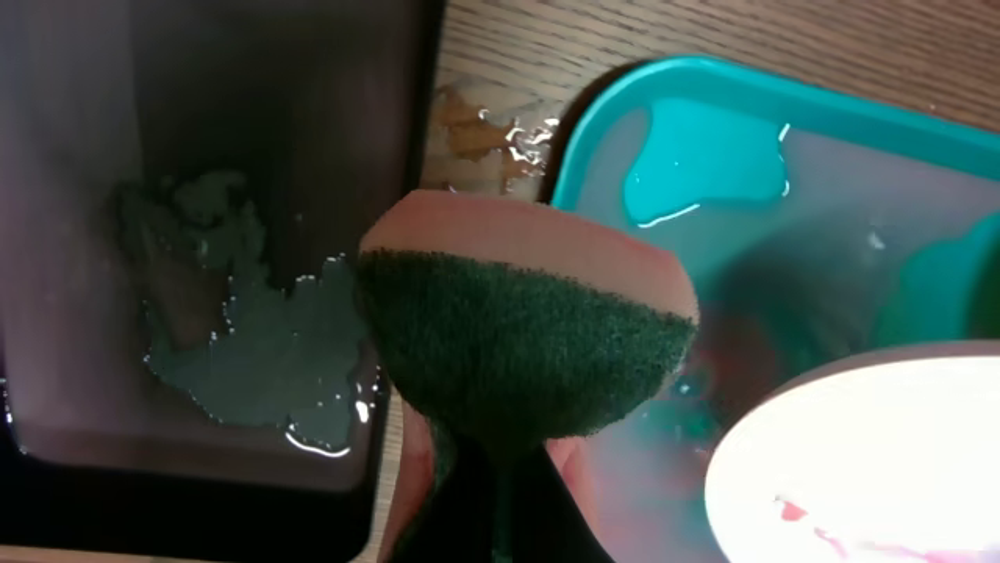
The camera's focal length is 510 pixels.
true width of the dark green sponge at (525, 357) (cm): 3
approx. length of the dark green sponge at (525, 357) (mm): 49
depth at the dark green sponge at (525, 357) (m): 0.08
